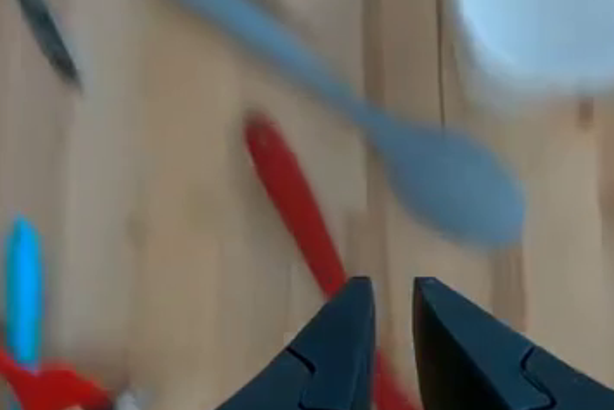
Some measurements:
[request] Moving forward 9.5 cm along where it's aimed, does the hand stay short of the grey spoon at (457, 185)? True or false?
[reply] True.
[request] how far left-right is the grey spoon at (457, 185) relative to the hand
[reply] 4.9 cm right or so.
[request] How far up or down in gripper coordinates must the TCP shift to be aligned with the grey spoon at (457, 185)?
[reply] It's 4.4 cm down.
